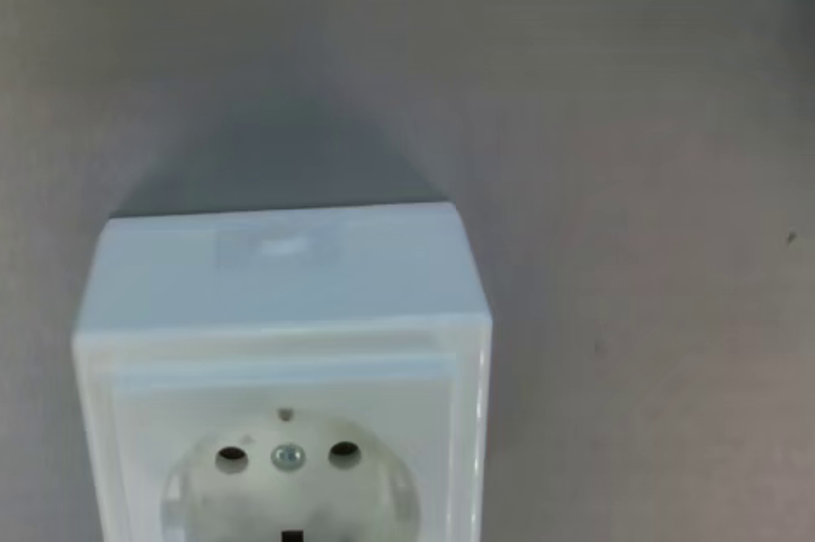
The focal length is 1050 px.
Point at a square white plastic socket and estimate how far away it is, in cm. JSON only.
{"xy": [283, 364], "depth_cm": 14.8}
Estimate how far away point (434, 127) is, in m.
0.179
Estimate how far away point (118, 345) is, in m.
0.148
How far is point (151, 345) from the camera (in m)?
0.148
